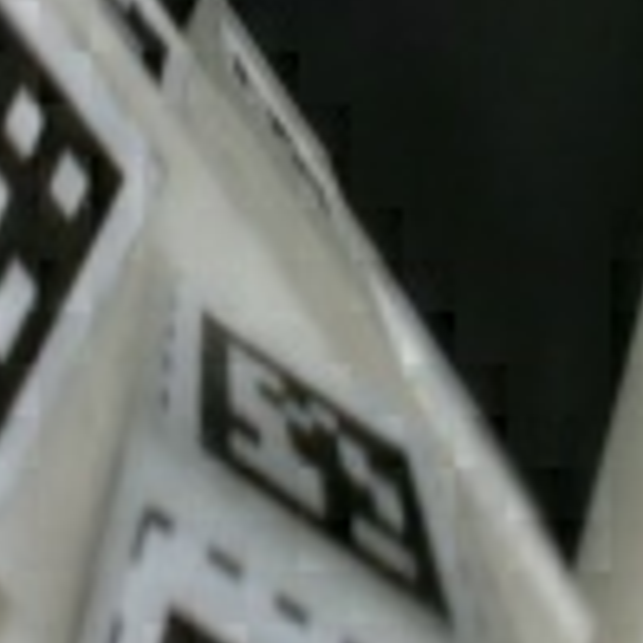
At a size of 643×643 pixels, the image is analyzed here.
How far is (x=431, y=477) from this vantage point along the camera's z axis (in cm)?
9.5

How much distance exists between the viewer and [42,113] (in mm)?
94

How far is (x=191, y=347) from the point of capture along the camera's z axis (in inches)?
3.43

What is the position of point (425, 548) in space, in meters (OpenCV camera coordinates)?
(0.008, 0.010, 0.084)

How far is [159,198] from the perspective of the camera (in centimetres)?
9.6

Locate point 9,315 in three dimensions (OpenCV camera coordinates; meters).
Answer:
(-0.030, 0.000, 0.097)

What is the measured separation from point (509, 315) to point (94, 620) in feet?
0.479

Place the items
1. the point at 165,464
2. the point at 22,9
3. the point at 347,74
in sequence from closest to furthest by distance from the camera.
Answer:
the point at 165,464, the point at 22,9, the point at 347,74

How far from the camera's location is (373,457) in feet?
0.298

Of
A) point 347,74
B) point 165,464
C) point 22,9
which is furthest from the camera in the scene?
point 347,74

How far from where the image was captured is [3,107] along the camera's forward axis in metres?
0.094

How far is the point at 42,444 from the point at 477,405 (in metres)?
0.123

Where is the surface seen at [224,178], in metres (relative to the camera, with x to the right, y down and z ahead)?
(-0.010, -0.008, 0.100)

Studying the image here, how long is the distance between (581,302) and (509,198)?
0.019 m

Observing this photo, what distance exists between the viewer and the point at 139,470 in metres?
0.068

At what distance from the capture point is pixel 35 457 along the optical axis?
0.326 ft

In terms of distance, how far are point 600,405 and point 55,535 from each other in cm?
13.8

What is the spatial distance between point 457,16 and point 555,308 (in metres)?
0.039

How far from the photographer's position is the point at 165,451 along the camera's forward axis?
0.069m

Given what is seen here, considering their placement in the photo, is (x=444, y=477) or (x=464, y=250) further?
(x=464, y=250)

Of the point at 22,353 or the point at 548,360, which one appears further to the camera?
the point at 548,360

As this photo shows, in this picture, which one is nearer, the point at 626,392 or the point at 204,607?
the point at 204,607

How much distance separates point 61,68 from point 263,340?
0.078 ft
